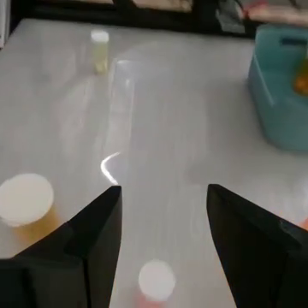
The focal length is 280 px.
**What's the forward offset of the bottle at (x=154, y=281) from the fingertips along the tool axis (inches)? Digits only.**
2.1

